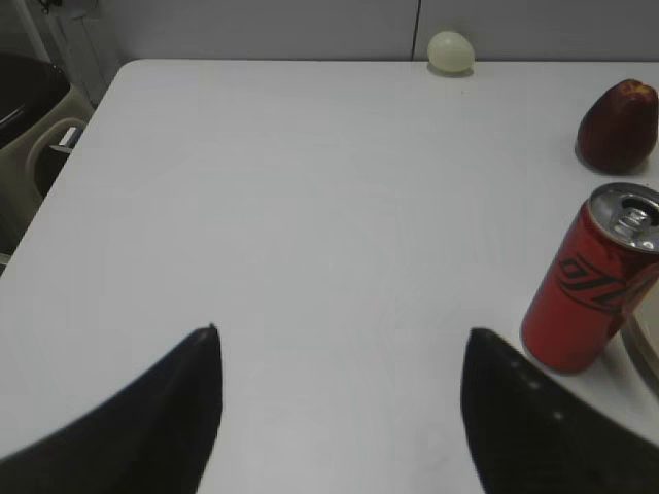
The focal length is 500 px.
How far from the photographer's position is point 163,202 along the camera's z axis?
0.495m

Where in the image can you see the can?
(593, 280)

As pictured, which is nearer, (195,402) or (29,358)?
(195,402)

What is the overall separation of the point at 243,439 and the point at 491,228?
0.279 m

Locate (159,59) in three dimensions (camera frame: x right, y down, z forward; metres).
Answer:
(-0.229, -0.230, 0.684)

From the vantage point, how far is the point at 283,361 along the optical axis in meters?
0.376

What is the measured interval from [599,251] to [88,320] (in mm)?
365

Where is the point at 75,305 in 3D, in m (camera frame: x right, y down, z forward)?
(-0.206, 0.061, 0.414)

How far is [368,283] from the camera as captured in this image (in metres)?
0.425

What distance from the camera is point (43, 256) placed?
0.450 m

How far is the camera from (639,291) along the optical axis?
287 mm

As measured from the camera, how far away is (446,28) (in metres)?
0.646

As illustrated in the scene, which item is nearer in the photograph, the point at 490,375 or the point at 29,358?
the point at 490,375

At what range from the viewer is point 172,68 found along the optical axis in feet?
2.194

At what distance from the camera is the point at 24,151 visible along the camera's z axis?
589mm

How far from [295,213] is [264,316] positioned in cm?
11.7

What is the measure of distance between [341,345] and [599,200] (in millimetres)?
203

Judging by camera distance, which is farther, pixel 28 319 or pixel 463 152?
pixel 463 152
